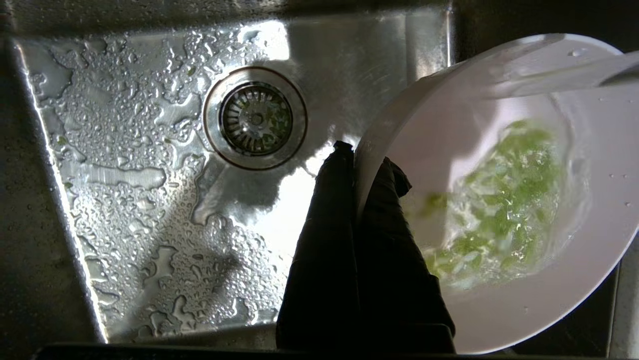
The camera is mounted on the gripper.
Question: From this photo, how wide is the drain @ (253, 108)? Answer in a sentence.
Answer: The span of the drain @ (253, 108) from edge to edge is 11.9 cm.

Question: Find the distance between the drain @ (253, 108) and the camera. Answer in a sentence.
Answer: Looking through the camera, the drain @ (253, 108) is about 38.5 cm away.

